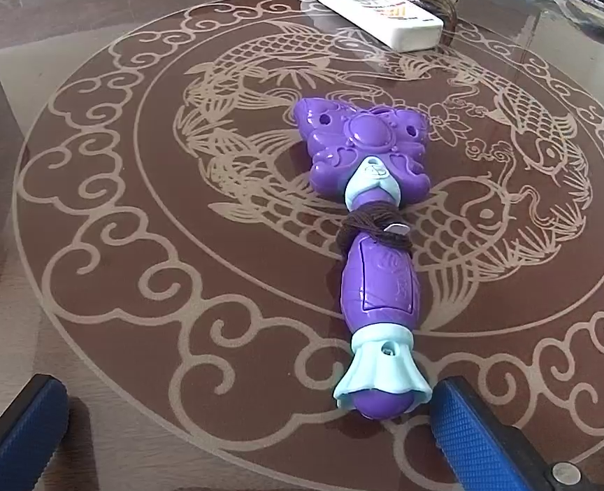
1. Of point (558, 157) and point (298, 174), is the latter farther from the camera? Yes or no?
no
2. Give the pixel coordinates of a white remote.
(373, 11)
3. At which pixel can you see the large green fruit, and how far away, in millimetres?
no large green fruit visible
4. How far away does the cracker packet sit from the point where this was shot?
not in this picture
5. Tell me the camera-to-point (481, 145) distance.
191 mm
